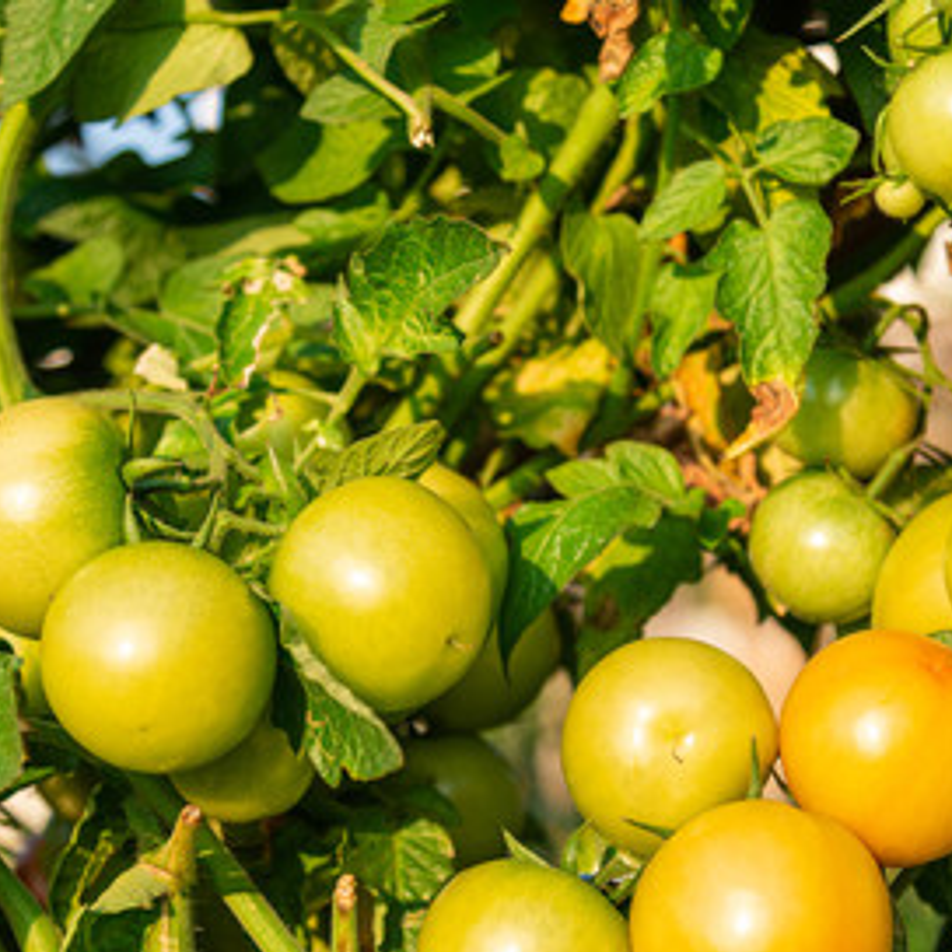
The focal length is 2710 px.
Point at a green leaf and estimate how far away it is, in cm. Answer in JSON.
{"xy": [775, 288], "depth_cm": 69.9}
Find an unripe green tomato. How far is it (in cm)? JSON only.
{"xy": [29, 505], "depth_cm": 65.1}
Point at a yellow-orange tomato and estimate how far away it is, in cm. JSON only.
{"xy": [761, 932], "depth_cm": 61.2}
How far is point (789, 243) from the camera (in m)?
0.699
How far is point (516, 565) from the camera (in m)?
0.712
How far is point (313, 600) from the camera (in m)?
0.647
